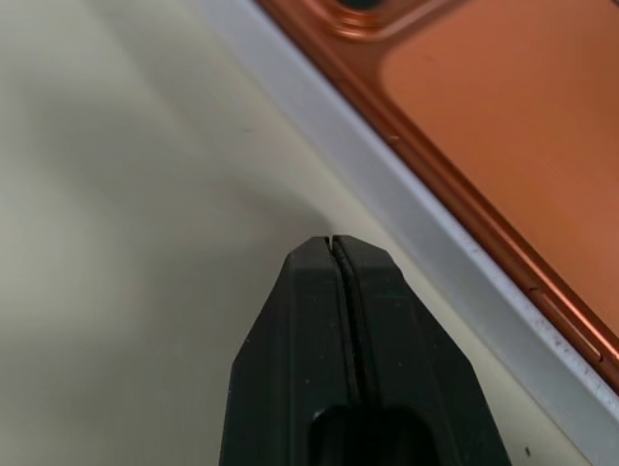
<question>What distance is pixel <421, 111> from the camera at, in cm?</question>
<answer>10.2 centimeters</answer>
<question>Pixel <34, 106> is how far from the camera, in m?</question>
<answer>0.113 meters</answer>
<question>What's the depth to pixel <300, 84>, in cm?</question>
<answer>11.0 centimeters</answer>
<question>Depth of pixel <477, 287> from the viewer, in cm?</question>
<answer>10.4 centimeters</answer>
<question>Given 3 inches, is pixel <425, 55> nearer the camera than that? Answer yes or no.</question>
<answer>no</answer>
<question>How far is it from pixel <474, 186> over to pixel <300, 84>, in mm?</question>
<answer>43 millimeters</answer>
